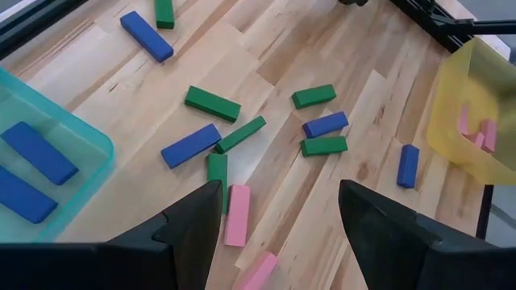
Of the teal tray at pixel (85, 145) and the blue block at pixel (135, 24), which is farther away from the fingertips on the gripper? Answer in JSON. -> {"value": "blue block"}
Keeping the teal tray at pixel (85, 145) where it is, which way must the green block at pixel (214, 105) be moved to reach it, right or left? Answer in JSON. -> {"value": "left"}
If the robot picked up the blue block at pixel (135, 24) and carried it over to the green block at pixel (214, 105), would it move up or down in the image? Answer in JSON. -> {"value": "down"}
